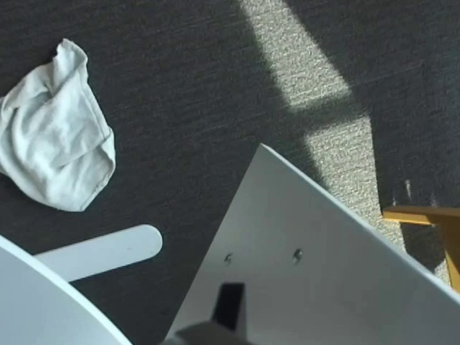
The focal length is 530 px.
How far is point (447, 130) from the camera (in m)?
1.53
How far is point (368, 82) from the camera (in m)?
1.41
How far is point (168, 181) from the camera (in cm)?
134.0
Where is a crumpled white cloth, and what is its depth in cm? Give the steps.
Location: (48, 140)
Endpoints: (8, 92), (83, 209)
Size in pixels = √((83 - 8)² + (209 - 92)²) = 139 px
Real size ≈ 29.1 cm
Distance = focal length × real size / size in pixels = 530 × 29.1 / 139 = 111.0 cm
